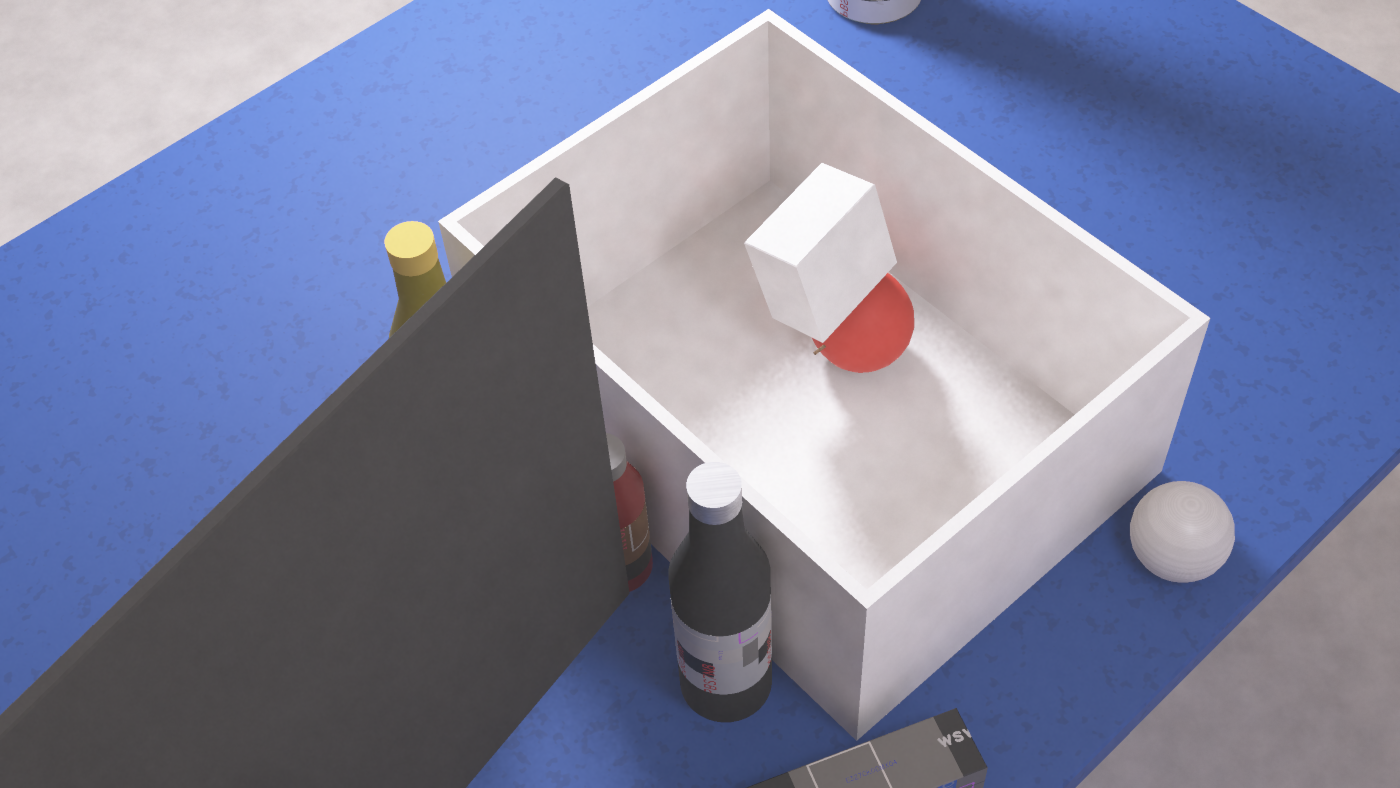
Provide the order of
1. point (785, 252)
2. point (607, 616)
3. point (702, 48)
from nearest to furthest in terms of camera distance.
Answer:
1. point (607, 616)
2. point (785, 252)
3. point (702, 48)

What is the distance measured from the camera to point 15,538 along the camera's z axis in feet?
3.923

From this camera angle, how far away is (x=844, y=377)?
1247mm

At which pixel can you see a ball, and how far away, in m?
(1182, 531), 1.090 m

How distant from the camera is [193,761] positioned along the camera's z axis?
72.9 centimetres

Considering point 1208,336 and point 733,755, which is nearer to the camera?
point 733,755

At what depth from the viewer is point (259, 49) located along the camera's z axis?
241.6 cm

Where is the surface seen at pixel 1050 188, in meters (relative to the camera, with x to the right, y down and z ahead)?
(0.279, -0.163, 1.354)

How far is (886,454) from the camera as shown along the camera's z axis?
1205 millimetres

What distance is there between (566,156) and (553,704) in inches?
14.56

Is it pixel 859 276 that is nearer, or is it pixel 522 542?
pixel 522 542

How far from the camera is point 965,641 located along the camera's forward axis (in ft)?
3.648

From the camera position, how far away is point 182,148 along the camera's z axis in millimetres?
1420

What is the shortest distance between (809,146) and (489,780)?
528mm

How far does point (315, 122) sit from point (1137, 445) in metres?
0.737

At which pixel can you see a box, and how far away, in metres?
[822, 251], 1.127 metres

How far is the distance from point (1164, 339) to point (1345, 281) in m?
0.279

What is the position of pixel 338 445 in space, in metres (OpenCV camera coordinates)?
(-0.151, 0.021, 0.709)

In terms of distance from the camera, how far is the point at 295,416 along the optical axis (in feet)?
4.099
